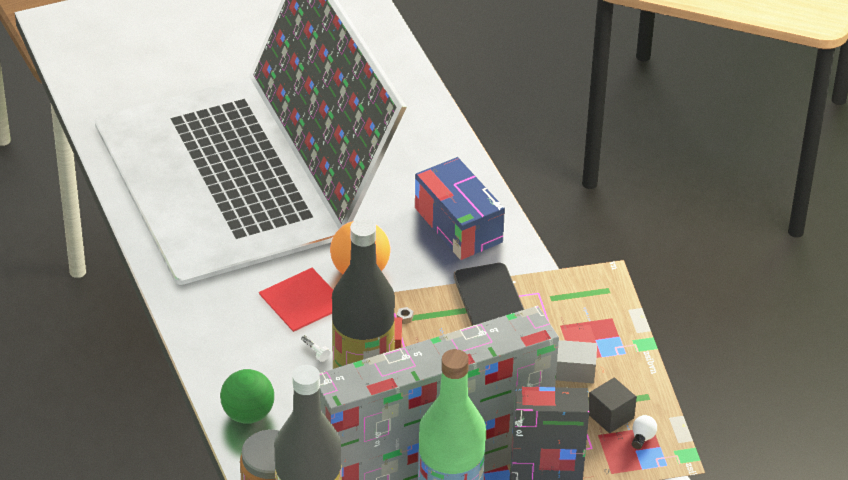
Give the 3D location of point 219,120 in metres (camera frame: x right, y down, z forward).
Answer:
(-0.286, -0.167, 3.509)

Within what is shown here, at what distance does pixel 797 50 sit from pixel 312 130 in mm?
1663

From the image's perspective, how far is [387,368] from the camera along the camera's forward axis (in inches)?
114.64

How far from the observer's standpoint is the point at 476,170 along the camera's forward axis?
3.463 meters

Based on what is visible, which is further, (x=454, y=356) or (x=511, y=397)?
(x=511, y=397)

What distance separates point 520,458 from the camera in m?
2.956

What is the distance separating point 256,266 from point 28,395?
95.8 cm

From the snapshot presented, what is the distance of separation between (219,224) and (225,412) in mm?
350

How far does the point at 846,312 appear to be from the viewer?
4319 mm

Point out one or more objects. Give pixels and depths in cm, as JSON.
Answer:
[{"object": "bottle", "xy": [452, 428], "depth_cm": 283.2}, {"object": "cube", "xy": [612, 405], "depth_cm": 309.5}]

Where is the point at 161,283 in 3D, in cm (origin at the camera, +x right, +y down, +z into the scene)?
(-34.4, 5.7, 329.4)

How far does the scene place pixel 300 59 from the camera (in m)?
3.459

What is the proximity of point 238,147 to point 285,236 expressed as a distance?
190 mm

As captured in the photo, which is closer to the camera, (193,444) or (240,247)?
(240,247)

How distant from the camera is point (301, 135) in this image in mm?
3448

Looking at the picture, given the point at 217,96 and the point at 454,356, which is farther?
the point at 217,96

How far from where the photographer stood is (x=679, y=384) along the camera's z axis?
419.0 cm

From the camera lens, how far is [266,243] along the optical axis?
10.940 ft
